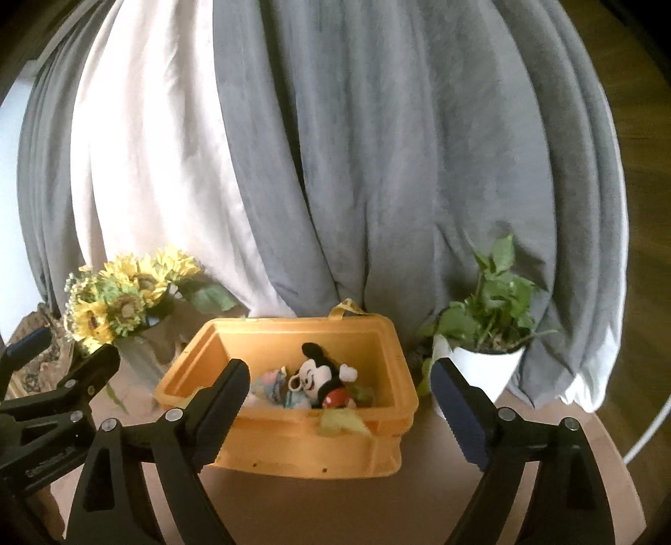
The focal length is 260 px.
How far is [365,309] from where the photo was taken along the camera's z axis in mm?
478

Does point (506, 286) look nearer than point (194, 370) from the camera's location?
Yes

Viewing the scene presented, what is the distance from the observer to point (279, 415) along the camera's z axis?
0.22 meters

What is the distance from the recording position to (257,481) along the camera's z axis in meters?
0.26

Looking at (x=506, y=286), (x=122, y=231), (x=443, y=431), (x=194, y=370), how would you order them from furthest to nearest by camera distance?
(x=122, y=231) > (x=443, y=431) > (x=194, y=370) > (x=506, y=286)

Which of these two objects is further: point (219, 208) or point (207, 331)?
point (219, 208)

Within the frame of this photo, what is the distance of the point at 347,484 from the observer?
261mm

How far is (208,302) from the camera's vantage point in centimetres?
40.9

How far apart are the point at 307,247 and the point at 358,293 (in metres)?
0.12

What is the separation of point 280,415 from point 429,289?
0.30 metres

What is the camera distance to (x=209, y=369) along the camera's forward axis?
1.108 ft

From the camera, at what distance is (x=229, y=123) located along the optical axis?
14.41 inches

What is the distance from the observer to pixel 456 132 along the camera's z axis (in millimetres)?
317

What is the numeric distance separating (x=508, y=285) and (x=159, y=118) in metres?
0.60

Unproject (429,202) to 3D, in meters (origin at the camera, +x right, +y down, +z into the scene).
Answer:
(0.127, -0.121, 0.335)

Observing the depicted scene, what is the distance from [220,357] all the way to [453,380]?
381mm

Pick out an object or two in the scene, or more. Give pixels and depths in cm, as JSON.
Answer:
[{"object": "pastel soft toy", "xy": [271, 384], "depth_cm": 37.5}, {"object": "yellow-green cloth", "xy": [339, 421], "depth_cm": 20.4}]

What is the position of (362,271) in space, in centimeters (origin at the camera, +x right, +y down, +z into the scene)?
(4.0, -2.9, 44.1)
